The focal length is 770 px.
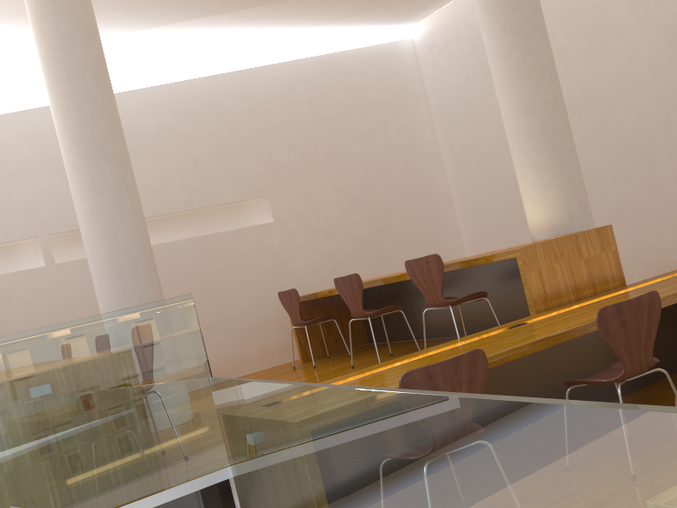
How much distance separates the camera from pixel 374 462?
198cm

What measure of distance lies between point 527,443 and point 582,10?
20.3 feet

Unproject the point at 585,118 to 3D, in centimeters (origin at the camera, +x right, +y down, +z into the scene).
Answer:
(220, -121, 696)

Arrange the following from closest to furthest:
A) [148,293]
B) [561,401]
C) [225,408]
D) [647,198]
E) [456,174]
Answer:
1. [561,401]
2. [225,408]
3. [148,293]
4. [647,198]
5. [456,174]

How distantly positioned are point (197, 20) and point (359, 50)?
2.12m

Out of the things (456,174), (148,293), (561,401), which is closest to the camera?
(561,401)

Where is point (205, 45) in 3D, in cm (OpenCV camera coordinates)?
(-132, -206, 772)

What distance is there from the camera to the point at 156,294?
16.8 ft

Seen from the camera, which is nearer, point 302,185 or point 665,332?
point 665,332

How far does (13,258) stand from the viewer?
669 centimetres

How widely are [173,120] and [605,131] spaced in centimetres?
393

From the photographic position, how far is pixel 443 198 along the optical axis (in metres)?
8.73

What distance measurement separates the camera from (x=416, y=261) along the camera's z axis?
4799 mm

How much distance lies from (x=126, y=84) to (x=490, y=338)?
4.93 m

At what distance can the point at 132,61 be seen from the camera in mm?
7352

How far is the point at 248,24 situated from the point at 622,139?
3.57 m

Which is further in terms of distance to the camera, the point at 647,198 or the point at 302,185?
the point at 302,185

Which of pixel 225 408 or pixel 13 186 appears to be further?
pixel 13 186

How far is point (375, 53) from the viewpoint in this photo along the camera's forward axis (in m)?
8.56

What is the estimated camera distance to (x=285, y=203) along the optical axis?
25.5 feet

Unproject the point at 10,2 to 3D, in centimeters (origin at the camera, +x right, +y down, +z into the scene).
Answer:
(-245, -187, 581)

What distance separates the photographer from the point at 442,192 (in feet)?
28.6

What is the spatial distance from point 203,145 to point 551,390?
4.43 m
